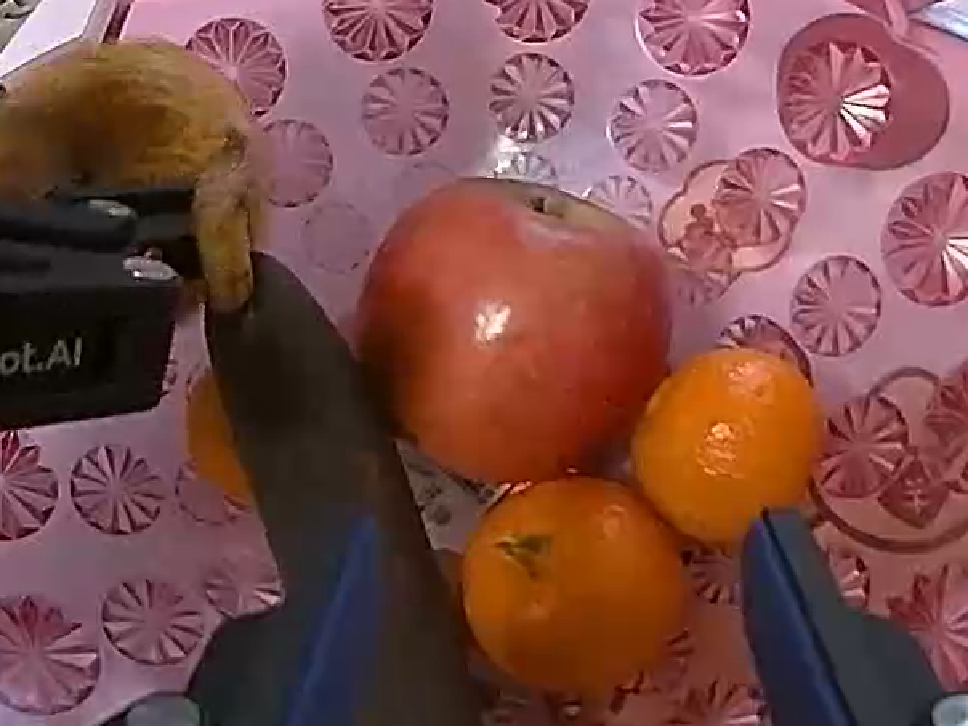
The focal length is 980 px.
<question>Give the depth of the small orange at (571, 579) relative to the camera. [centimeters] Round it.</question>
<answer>18 cm.</answer>
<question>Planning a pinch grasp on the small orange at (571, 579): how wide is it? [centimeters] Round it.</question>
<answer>4 cm.</answer>
